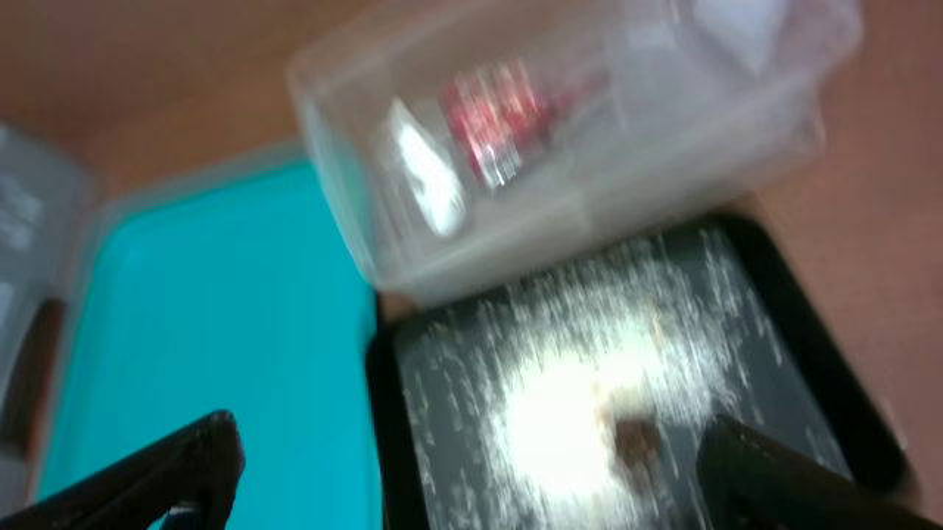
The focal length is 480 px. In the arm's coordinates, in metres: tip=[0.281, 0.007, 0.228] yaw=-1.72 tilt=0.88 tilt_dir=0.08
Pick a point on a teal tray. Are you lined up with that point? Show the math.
Teal tray: pixel (224, 323)
Spot straight below the gripper: (565, 463)
Error right in the picture ≈ -0.290 m
Error up in the picture ≈ 0.114 m
Picture right, in the arm's axes = (cos(yaw), sin(yaw)) = (cos(-1.72), sin(-1.72)) = (-0.149, -0.989)
Picture up, in the arm's axes = (-sin(yaw), cos(yaw)) = (0.989, -0.149)
Move = error right × picture right + error up × picture up = -0.290 × (-0.149, -0.989) + 0.114 × (0.989, -0.149) = (0.156, 0.270) m
New position = tip + move = (0.281, 0.007) + (0.156, 0.270) = (0.437, 0.277) m
Length of the move = √(0.156² + 0.270²) = 0.312 m
Lined up (within 0.02 m)? 0.312 ≥ 0.02, so no
